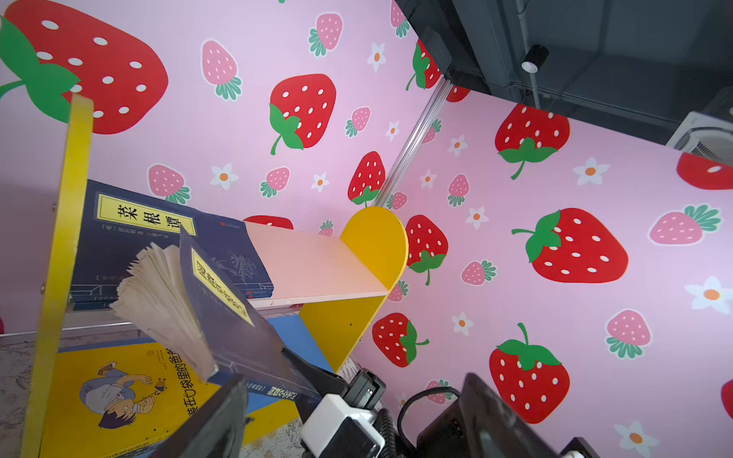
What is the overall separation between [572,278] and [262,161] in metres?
0.802

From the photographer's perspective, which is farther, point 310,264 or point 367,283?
point 367,283

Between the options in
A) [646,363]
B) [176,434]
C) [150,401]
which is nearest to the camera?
[176,434]

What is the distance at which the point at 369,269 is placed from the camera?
0.614 meters

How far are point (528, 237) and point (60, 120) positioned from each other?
3.219 ft

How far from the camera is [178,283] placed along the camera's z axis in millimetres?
171

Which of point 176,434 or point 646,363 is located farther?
point 646,363

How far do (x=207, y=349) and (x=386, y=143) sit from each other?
0.840 m

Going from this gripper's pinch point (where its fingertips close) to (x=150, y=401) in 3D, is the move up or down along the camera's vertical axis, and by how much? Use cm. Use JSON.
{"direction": "down", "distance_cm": 17.0}

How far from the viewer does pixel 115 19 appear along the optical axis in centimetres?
39.4

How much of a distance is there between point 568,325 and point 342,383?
2.062ft

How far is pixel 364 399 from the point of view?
241mm

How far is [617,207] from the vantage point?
1.856ft

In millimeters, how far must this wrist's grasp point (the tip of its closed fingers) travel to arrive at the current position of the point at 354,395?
170

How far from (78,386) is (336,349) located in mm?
459

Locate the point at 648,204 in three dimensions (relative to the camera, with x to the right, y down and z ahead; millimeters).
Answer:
(614, -72, 536)

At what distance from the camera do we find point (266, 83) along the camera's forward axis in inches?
22.16

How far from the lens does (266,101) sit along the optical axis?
22.89 inches

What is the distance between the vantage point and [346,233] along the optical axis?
673 mm

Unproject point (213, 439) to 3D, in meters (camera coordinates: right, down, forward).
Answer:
(-0.039, 0.051, 0.070)

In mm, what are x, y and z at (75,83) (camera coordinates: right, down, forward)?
(-442, -233, 403)

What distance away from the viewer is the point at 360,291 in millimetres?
495

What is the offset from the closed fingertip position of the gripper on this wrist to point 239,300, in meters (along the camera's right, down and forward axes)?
(-0.105, 0.000, 0.140)

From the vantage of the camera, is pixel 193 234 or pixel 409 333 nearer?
pixel 193 234

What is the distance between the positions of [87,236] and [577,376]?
34.93 inches

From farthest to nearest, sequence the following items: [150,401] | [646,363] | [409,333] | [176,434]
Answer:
1. [409,333]
2. [646,363]
3. [150,401]
4. [176,434]

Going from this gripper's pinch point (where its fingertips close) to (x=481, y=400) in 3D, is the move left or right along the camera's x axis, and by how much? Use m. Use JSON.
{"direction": "right", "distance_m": 0.040}
